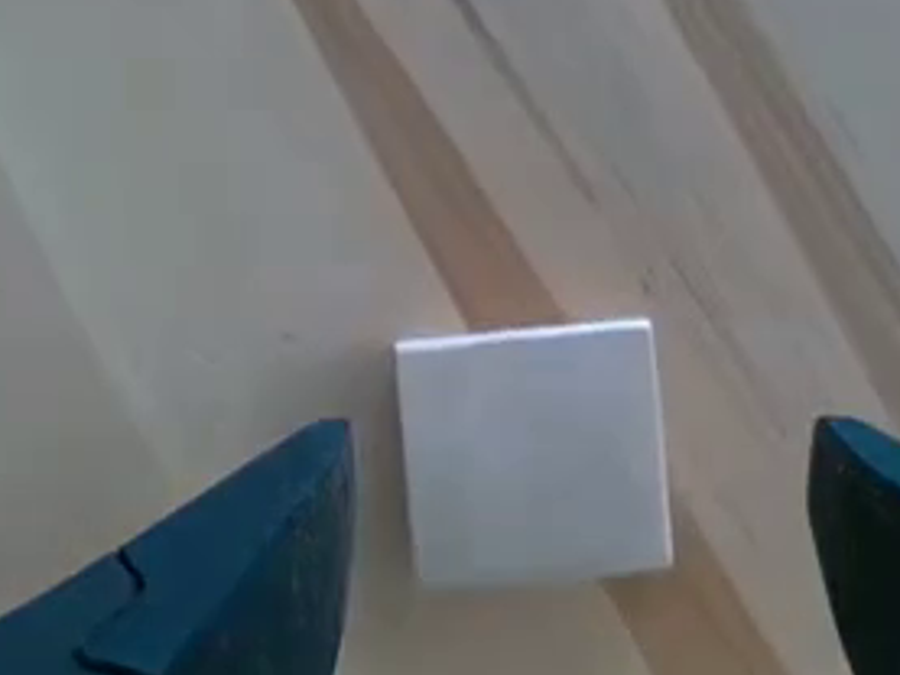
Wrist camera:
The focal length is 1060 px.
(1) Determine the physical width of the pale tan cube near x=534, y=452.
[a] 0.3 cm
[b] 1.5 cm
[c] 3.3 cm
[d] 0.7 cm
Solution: [c]
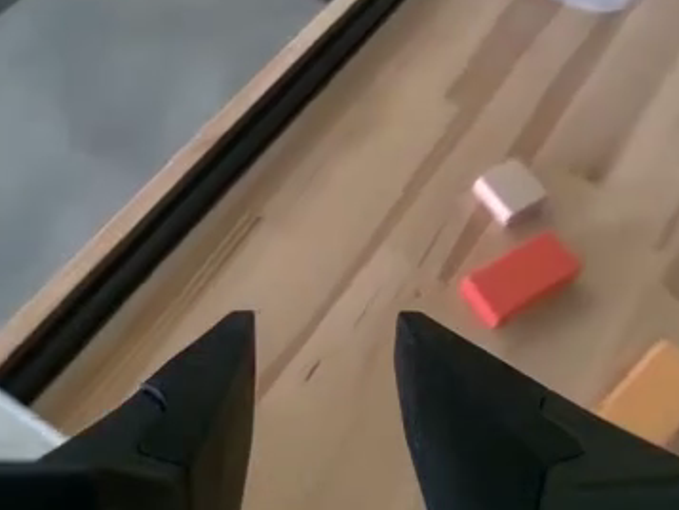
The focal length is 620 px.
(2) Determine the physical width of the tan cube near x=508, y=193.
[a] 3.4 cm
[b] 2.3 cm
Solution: [a]
